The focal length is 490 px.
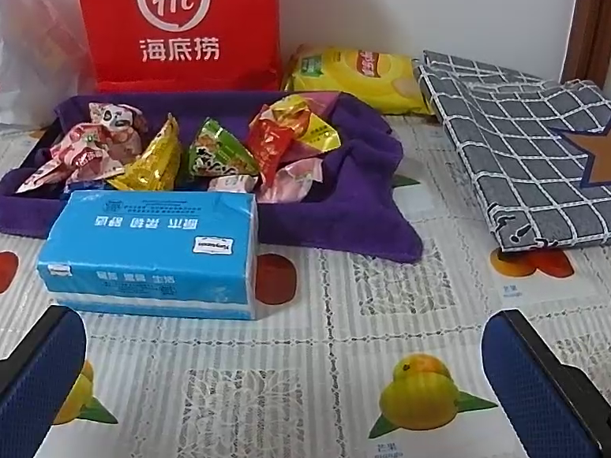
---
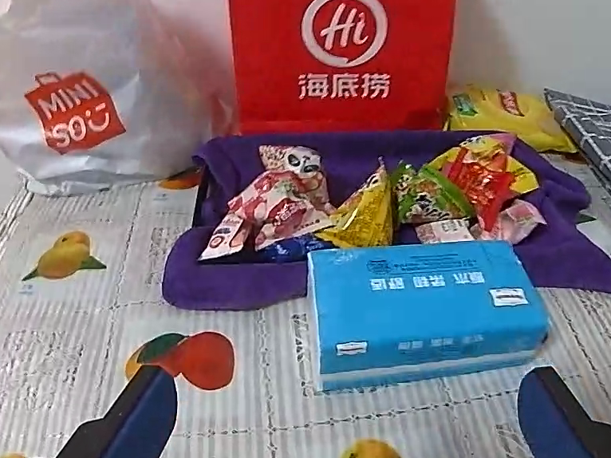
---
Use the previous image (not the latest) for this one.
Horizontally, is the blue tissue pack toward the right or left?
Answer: left
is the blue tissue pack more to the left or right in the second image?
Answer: right
